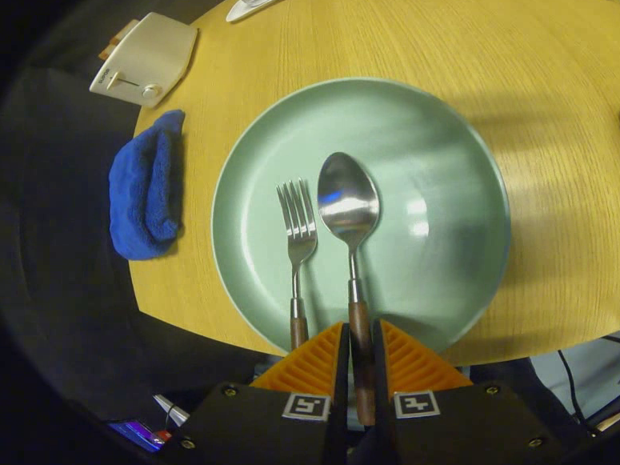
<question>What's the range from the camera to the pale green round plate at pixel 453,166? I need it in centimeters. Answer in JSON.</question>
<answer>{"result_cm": 11.5}</answer>
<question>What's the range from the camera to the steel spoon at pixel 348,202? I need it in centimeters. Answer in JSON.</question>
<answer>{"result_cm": 15.0}</answer>
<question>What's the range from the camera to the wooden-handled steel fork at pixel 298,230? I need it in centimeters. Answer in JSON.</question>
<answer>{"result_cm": 17.3}</answer>
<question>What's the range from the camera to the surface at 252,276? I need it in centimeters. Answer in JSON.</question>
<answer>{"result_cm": 19.5}</answer>
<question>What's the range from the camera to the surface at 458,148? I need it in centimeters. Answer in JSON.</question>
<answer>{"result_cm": 10.9}</answer>
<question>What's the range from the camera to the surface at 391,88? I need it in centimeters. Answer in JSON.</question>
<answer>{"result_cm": 11.7}</answer>
